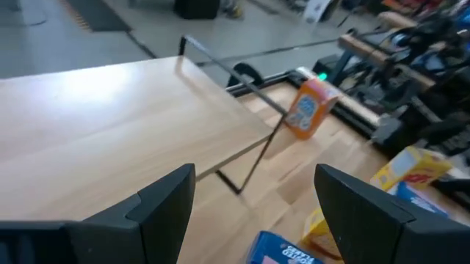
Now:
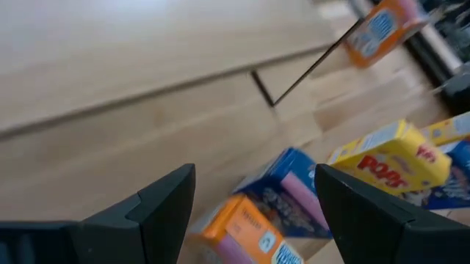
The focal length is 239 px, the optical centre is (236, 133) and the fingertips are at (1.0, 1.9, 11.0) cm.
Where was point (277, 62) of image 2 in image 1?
[234, 158]
